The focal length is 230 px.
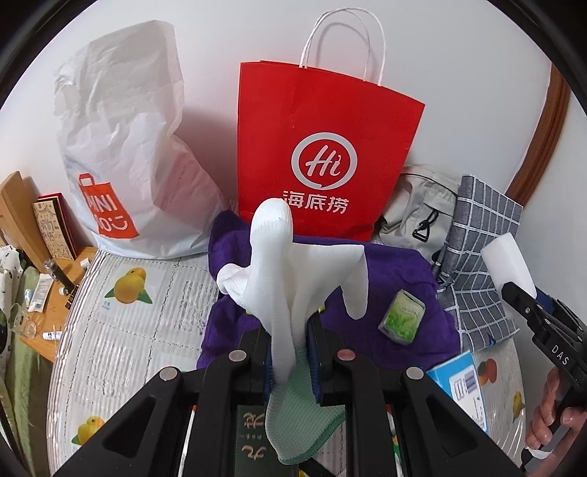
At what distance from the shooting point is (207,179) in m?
0.288

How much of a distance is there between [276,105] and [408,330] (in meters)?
0.336

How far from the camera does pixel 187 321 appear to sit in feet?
0.878

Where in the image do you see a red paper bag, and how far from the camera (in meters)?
(323, 146), 0.252 meters

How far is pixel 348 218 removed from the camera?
0.340 meters

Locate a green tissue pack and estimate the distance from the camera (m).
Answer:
(402,317), 0.285 m

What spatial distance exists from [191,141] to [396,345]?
46.9cm

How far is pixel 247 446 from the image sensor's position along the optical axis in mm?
140

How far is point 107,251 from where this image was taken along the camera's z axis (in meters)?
0.300

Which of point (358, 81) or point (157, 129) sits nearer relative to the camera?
point (157, 129)

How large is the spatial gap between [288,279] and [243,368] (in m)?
0.045

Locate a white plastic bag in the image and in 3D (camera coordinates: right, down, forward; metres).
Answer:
(125, 161), at (-0.162, -0.092, 0.165)

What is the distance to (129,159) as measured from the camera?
0.165m

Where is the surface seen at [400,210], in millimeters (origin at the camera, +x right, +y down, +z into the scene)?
(194, -78, 358)

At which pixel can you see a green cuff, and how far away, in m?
(304, 422), 0.094 m

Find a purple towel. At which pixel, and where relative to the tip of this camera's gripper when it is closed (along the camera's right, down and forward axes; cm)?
(396, 271), offset (18.7, -0.5, 23.5)

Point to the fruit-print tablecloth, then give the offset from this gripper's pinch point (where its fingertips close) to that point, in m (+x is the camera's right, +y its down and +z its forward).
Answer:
[128,311], offset (-0.229, 0.046, 0.124)

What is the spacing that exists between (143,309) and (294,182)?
0.277 metres

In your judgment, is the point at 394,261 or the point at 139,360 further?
the point at 394,261

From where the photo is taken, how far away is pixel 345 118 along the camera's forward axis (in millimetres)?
223

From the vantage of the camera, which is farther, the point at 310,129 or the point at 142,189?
the point at 310,129

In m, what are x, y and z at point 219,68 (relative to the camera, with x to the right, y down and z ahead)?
(-0.110, -0.290, 0.249)

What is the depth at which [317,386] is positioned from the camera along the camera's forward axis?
0.223 feet
